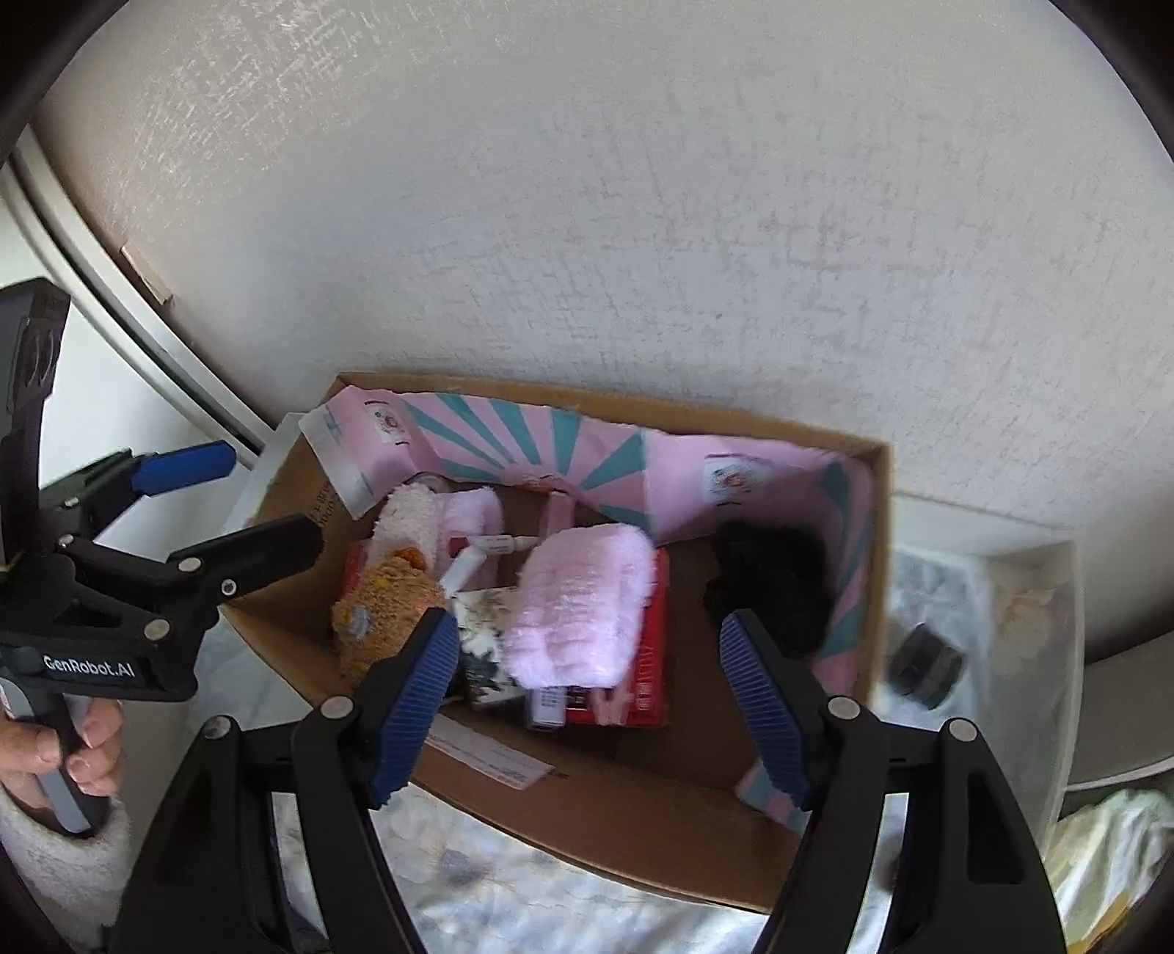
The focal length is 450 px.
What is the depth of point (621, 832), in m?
0.12
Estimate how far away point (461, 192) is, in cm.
13.3
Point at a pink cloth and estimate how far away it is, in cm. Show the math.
Pixel: (585, 584)
Endpoints: (558, 686), (601, 525)
Size in the image = sqrt((601 - 558)^2 + (686 - 525)^2) = 167 px
Physical size ≈ 6.7 cm
Distance = focal length * physical size / size in the image = 450 * 6.7 / 167 = 18.1 cm
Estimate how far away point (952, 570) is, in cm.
19.6
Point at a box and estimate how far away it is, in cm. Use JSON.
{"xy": [646, 809], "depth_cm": 13.9}
